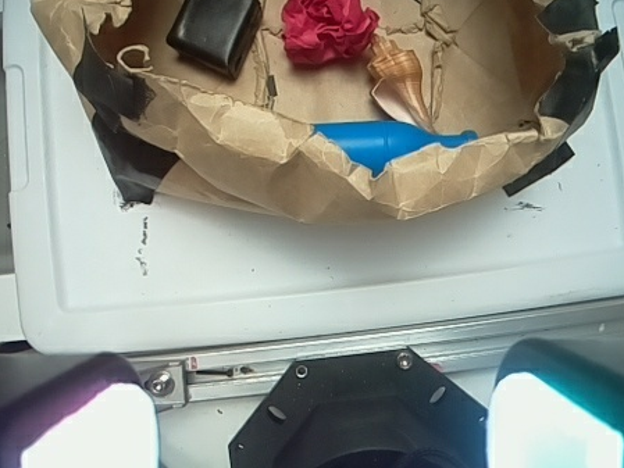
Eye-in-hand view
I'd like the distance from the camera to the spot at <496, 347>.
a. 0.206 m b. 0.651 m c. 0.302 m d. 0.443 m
c
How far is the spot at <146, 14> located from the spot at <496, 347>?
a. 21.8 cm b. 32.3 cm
b
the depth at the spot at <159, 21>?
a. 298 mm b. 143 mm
a
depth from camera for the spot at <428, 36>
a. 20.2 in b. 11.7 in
b
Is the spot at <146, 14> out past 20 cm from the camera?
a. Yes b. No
a
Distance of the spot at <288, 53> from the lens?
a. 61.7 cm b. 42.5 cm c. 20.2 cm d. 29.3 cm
d
